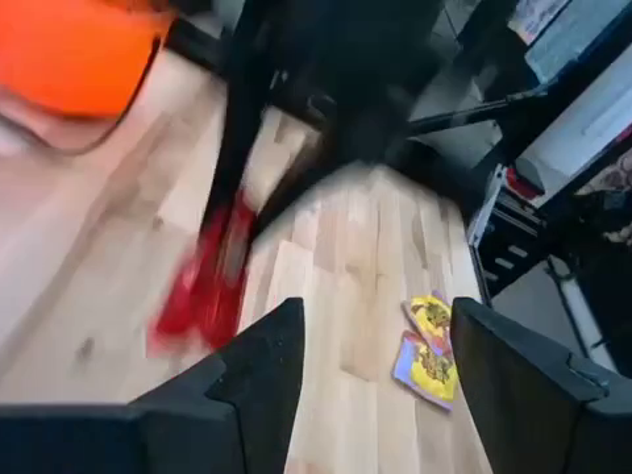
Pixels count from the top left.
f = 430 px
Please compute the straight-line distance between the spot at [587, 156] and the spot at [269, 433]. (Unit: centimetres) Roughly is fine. In the real scene, the spot at [587, 156] and the spot at [269, 433] are separated by 479 centimeters, point to point.
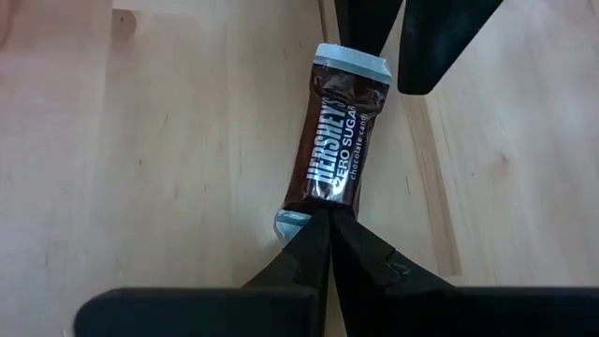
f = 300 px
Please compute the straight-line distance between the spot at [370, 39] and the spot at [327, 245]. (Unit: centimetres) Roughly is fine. In the real scene, the spot at [370, 39] and the spot at [327, 245] are separated by 6 centimeters, point to point.
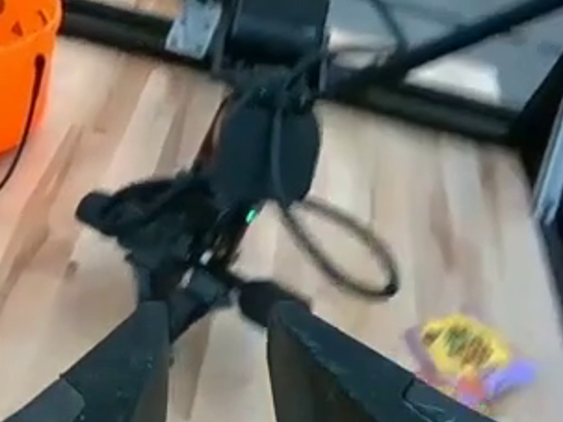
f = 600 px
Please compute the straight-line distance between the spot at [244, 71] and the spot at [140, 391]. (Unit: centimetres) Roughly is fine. In the real scene, the spot at [244, 71] and the spot at [140, 391] are separated by 36 centimeters, point to point.
